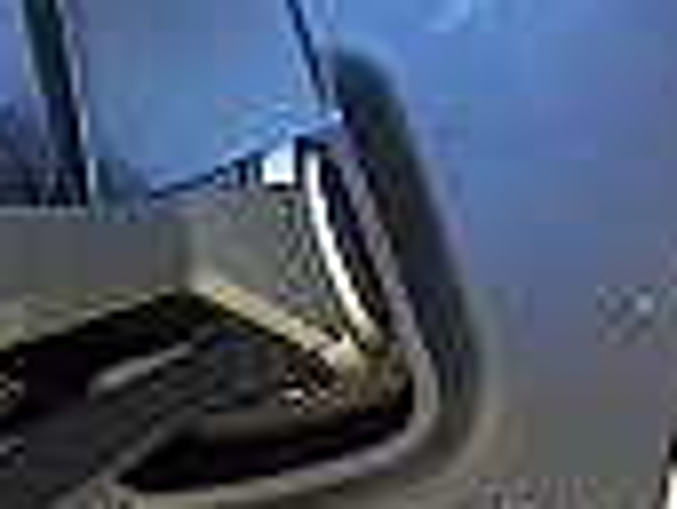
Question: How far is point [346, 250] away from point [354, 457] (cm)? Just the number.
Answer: 11.2

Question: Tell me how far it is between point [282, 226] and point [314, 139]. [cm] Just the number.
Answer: 7.7

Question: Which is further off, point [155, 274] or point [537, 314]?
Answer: point [537, 314]

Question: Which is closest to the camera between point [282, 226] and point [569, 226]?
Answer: point [282, 226]

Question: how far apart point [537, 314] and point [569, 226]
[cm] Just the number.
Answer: 4.7

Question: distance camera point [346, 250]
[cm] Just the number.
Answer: 35.1

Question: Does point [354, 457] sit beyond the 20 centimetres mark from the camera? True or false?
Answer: True

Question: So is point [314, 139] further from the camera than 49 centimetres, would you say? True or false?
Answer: False

